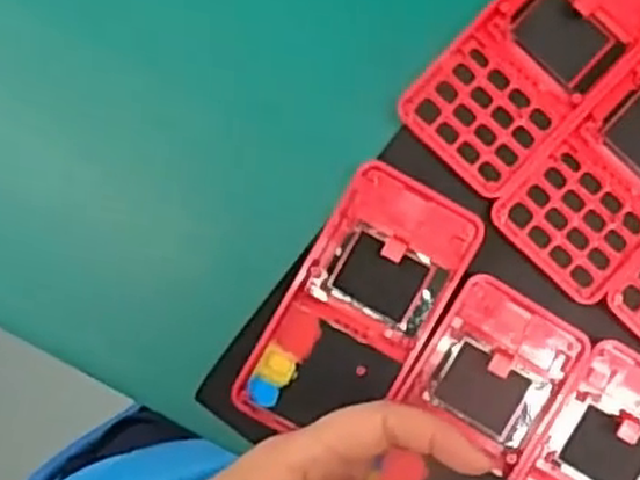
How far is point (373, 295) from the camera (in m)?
0.38
